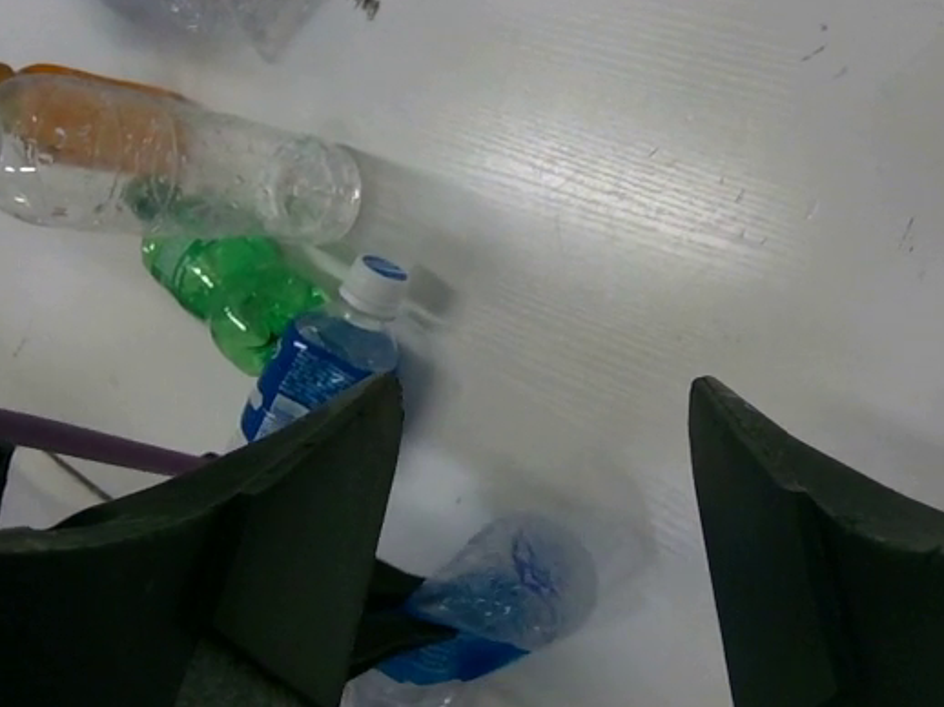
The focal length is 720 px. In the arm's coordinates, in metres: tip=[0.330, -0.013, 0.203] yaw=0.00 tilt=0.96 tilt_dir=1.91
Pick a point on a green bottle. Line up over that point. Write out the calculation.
Green bottle: pixel (226, 296)
Going straight down, the gripper lands at: (741, 349)
Gap right in the picture ≈ -0.270 m
Gap up in the picture ≈ 0.025 m
Picture right, in the arm's axes = (cos(yaw), sin(yaw)) = (cos(0.00), sin(0.00)) = (1.000, 0.000)
Picture up, in the arm's axes = (-sin(yaw), cos(yaw)) = (0.000, 1.000)
Move = gap right × picture right + gap up × picture up = -0.270 × (1.000, 0.000) + 0.025 × (0.000, 1.000) = (-0.270, 0.025) m
Goal = tip + move = (0.330, -0.013) + (-0.270, 0.025) = (0.060, 0.012) m
Distance to move = √((-0.270)² + 0.025²) = 0.271 m
Lined up before the move (within 0.02 m)? 0.271 ≥ 0.02, so no
